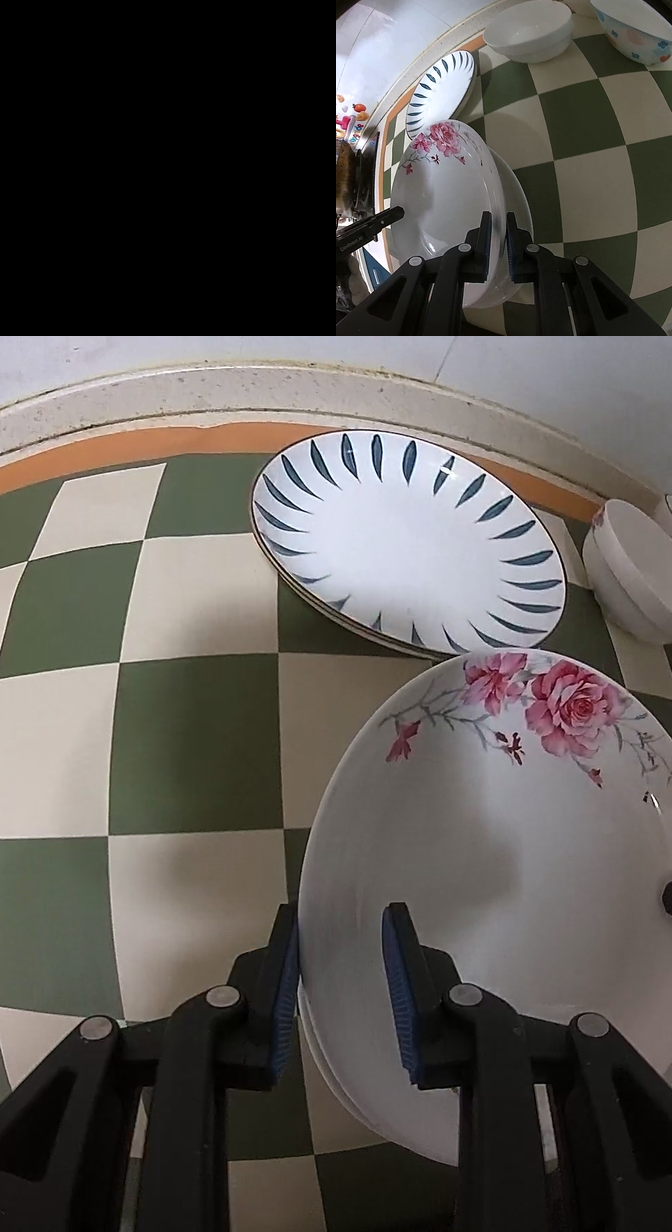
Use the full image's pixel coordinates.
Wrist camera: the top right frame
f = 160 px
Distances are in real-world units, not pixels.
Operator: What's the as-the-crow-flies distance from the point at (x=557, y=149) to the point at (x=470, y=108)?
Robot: 13.5 cm
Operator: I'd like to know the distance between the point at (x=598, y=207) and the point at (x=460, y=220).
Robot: 13.4 cm
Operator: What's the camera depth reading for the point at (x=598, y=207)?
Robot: 12.1 cm
